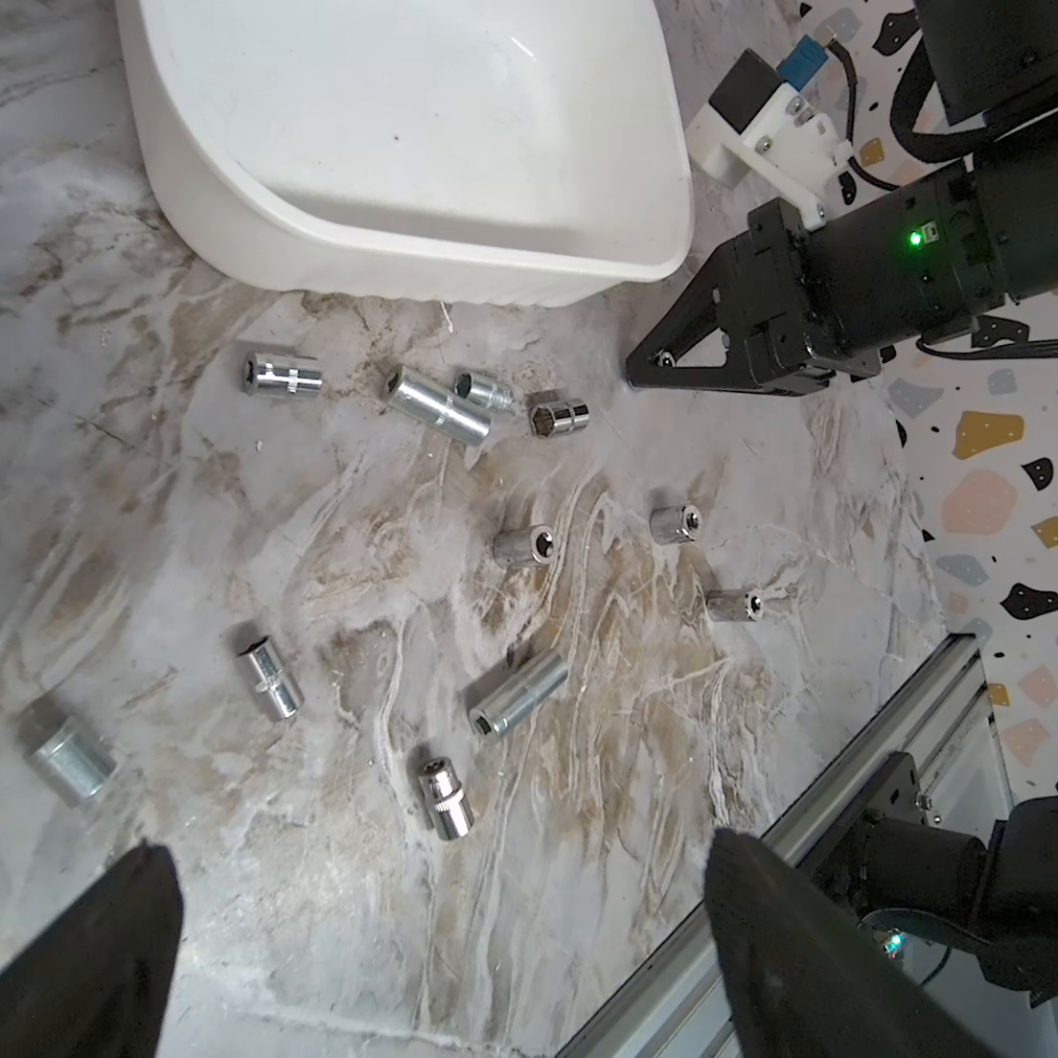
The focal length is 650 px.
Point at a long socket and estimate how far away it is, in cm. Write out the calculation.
Pixel: (541, 677)
Endpoints: (477, 732), (563, 655)
Span in pixels = sqrt((563 - 477)**2 + (732 - 655)**2) = 115 px
True span ~ 4.9 cm
Depth = focal length * true span / span in pixels = 650 * 4.9 / 115 = 27.7 cm
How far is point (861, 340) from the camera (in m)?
0.275
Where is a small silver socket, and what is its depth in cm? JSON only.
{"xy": [676, 524], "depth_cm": 35.1}
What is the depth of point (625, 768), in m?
0.325
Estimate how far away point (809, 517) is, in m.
0.470
